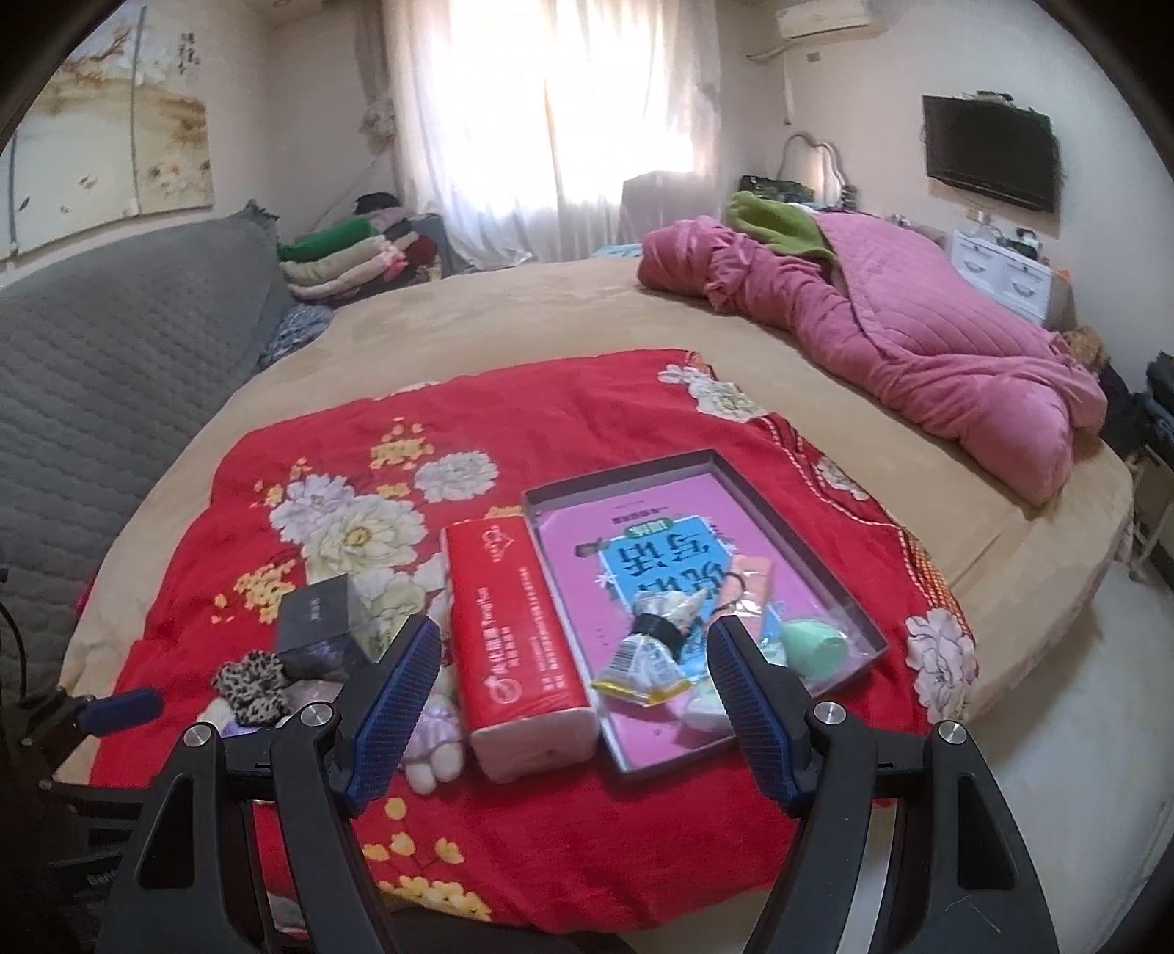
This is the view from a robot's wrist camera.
> peach packet visible?
Yes
> Not the length, the width: how wide is the red tissue pack? Don't guess: give "missing" if it isn't shown.
71 millimeters
> Where in the image do you see a round tan bed, and how far from the camera (in millimetres)? Don't guess: give "missing" if it isn't shown.
x=514, y=309, 1162 millimeters
> What depth does the camera see the pink quilt located at x=918, y=331 at? Don't guess: give "missing" if it isn't shown.
597 millimeters
